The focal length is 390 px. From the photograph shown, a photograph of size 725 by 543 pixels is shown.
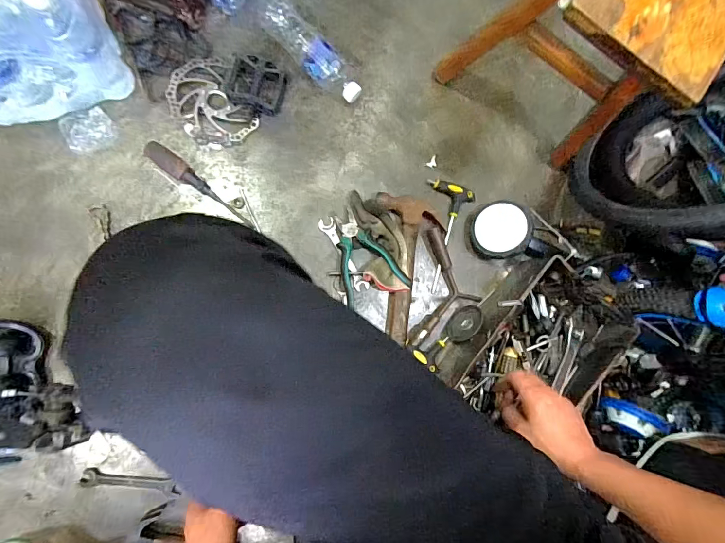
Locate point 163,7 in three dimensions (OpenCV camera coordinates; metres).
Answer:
(-0.342, -0.455, 0.671)

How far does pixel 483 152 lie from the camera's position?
0.77 metres

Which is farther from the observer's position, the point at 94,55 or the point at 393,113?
the point at 393,113

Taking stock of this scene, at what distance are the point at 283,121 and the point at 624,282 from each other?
2.390 ft

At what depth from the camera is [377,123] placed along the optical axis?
733 mm

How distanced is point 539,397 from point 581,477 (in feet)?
0.31

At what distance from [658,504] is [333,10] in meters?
0.87

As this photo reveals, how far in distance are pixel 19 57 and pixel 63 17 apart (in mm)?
109

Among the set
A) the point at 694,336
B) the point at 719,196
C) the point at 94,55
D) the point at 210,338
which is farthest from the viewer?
the point at 719,196

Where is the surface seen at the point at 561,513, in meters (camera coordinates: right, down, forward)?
(0.143, 0.174, 0.274)

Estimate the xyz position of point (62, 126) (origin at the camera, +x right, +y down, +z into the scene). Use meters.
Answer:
(-0.493, -0.239, 0.642)

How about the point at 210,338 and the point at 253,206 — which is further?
the point at 253,206

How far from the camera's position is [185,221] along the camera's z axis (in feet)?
0.68

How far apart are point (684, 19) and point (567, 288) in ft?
1.54

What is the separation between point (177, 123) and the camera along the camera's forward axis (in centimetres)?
67.4

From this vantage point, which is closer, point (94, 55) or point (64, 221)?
point (94, 55)

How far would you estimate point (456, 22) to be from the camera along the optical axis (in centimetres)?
76.0

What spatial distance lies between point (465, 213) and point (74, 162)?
69.5cm

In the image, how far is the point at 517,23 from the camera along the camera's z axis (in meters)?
0.55

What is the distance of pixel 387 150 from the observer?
0.73 m

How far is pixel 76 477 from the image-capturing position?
63.8 centimetres

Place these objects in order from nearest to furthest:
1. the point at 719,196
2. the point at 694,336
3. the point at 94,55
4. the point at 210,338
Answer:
the point at 210,338, the point at 94,55, the point at 694,336, the point at 719,196

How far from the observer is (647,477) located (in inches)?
14.83
